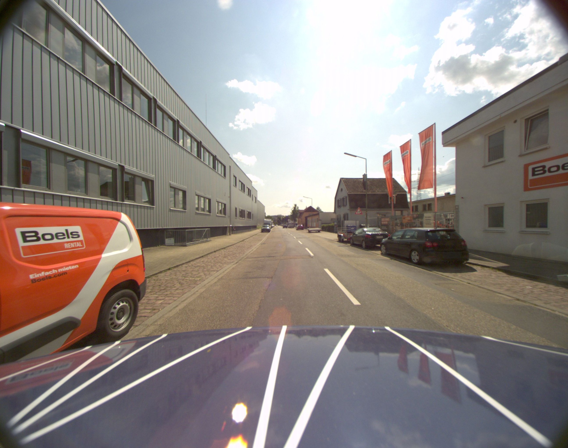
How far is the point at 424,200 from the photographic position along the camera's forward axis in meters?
41.5

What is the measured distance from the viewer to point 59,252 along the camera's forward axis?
2157 millimetres

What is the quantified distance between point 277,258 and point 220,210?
16708 millimetres

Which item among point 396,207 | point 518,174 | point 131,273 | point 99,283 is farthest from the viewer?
point 396,207

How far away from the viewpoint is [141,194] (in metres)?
11.1

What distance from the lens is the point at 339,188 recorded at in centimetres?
3988

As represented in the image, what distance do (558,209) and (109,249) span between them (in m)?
11.7

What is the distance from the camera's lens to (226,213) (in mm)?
25593

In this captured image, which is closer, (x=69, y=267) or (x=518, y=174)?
(x=69, y=267)

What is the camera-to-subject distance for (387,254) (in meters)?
9.99

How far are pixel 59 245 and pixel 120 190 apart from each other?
378 inches

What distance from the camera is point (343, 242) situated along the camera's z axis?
16.6m

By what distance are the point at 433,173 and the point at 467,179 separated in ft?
11.8

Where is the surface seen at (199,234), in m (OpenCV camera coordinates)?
(-6.51, 0.63, 15.22)

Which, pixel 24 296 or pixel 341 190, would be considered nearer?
pixel 24 296

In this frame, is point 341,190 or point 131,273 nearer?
point 131,273

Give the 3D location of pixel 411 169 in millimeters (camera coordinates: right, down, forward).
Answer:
(9620, -4309, 15194)

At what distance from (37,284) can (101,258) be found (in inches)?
28.3

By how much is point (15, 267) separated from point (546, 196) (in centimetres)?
1219

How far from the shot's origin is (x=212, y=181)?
824 inches

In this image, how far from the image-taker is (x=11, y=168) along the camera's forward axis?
5.91 m

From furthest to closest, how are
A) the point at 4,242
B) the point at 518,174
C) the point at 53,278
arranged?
1. the point at 518,174
2. the point at 53,278
3. the point at 4,242

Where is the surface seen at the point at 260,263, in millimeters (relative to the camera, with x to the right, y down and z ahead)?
(-1067, 1643, 8791)
